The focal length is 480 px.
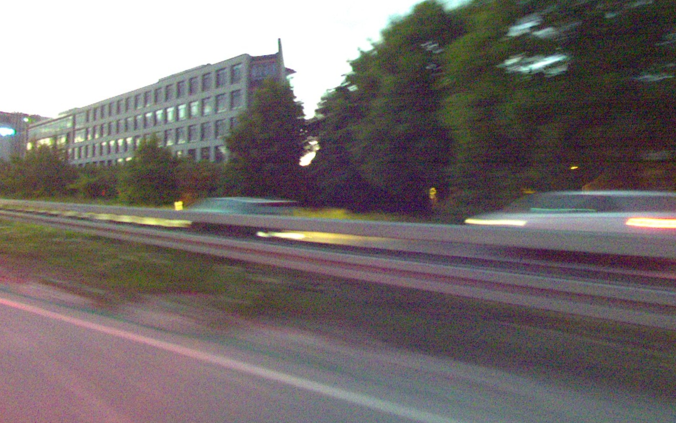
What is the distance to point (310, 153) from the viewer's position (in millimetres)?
38760

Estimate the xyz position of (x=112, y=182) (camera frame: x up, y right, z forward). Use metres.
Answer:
(3.59, -28.35, 59.71)

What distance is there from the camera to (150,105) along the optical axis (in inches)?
3001

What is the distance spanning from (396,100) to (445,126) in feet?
9.68

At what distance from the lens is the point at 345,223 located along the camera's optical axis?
6698mm

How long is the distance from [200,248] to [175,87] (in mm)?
68797

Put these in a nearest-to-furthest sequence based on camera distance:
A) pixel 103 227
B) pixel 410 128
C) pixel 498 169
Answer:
pixel 103 227
pixel 498 169
pixel 410 128

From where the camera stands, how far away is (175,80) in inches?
2800

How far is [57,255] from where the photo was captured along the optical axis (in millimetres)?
10968

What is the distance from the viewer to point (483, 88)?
1795cm

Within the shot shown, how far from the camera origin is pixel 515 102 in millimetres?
15667

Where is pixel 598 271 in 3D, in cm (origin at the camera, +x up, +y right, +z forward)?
(-110, 493, 913)

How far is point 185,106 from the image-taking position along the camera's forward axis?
6939cm

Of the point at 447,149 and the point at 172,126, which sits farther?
the point at 172,126

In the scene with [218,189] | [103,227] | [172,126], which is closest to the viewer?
[103,227]

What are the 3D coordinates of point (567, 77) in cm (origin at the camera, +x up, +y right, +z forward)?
(414, 730, 1492)

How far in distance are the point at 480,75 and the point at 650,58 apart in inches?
205

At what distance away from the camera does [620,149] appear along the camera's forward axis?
14.4m

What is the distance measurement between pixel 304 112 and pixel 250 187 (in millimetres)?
9435

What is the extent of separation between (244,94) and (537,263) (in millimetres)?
54727

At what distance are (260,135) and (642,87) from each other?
1040 inches

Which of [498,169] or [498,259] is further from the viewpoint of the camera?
[498,169]

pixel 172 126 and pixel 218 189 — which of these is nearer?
pixel 218 189
